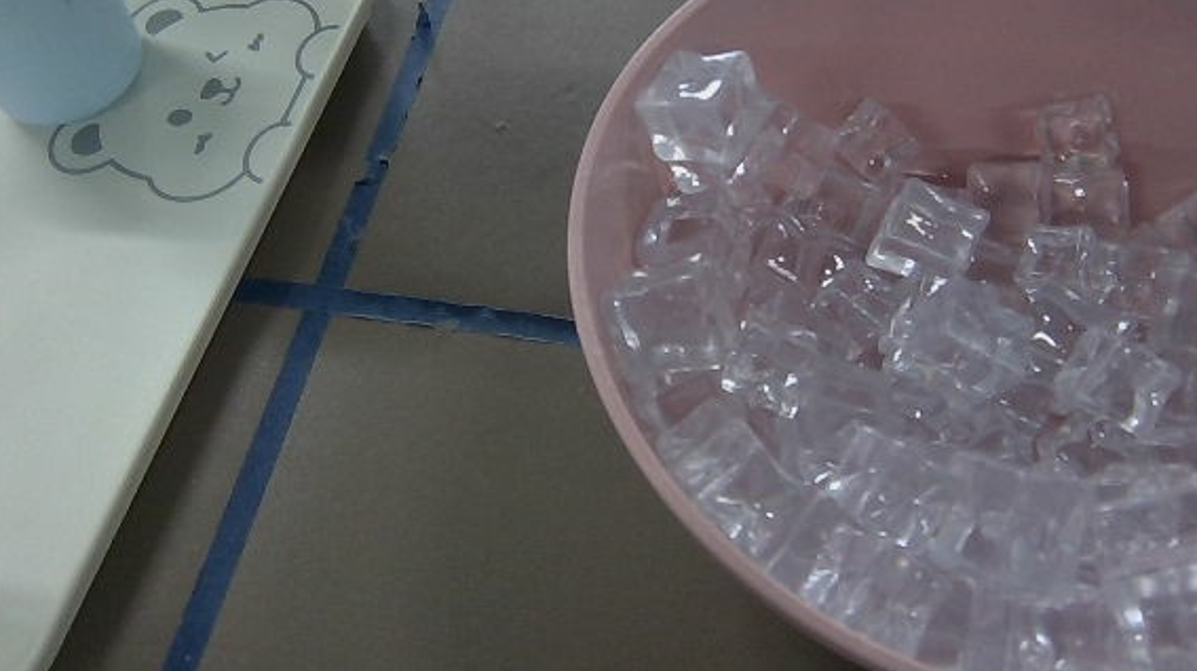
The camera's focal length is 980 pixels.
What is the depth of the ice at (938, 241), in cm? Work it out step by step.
Real span ≈ 2.4 cm
Endpoints: (885, 218), (970, 255)
Span in pixels = √((970 − 885)² + (255 − 218)²) = 93 px
Distance = focal length × real span / span in pixels = 980 × 2.4 / 93 = 25.3 cm
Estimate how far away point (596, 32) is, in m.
0.381
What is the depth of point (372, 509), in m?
0.287
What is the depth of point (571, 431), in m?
0.295
